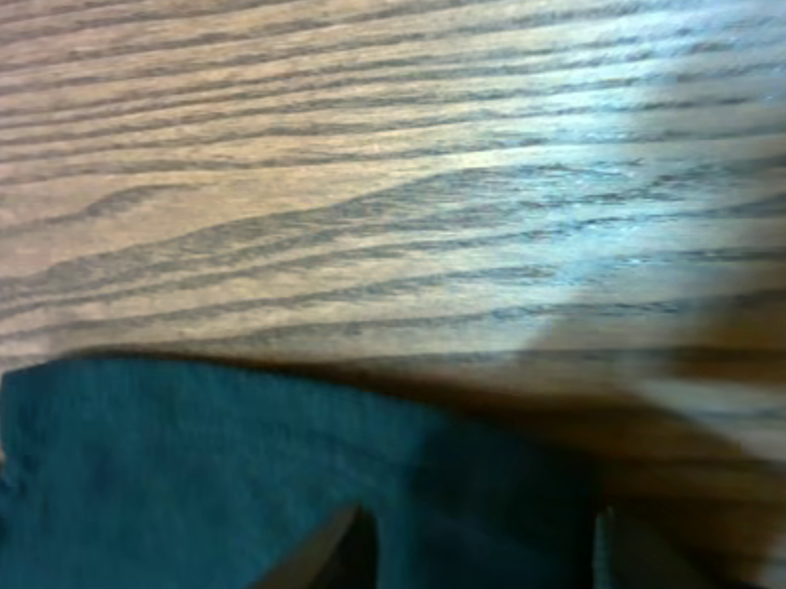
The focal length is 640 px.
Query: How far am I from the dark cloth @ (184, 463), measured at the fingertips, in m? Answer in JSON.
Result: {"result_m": 0.095}
